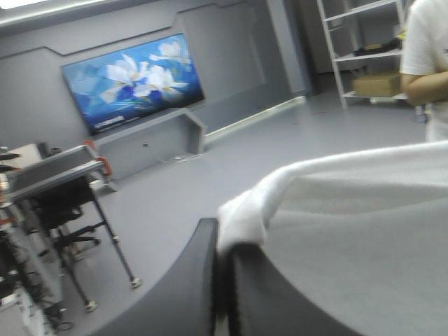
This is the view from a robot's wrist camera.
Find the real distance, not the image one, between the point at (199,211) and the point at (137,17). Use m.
Looks like 3.301 m.
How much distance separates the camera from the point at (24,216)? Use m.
I'd estimate 2.811 m.
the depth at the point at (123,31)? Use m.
I'd say 5.286 m.
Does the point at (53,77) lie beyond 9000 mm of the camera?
nope
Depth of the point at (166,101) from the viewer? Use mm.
It's about 5660 mm away.
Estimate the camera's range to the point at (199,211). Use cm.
376.0 cm or so.
